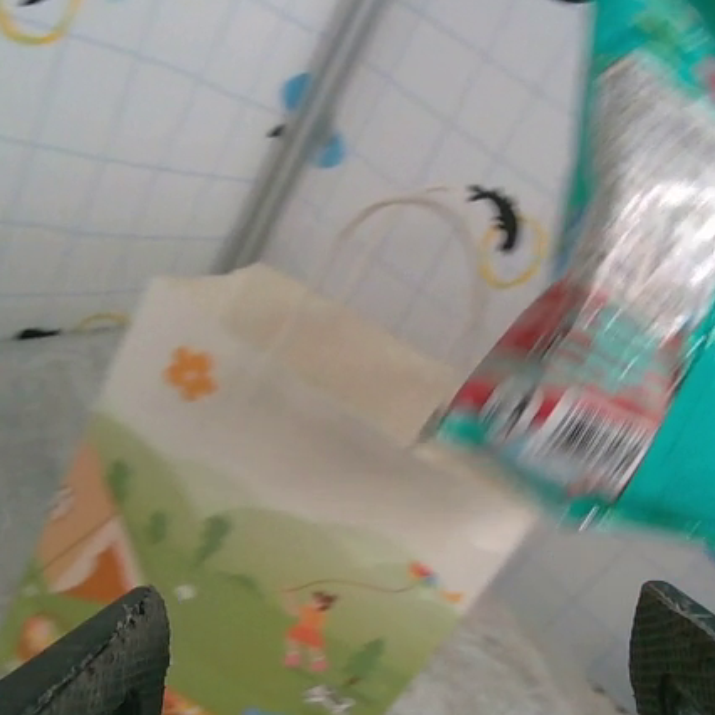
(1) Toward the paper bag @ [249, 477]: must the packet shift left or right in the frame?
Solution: left
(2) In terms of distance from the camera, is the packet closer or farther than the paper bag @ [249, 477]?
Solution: closer
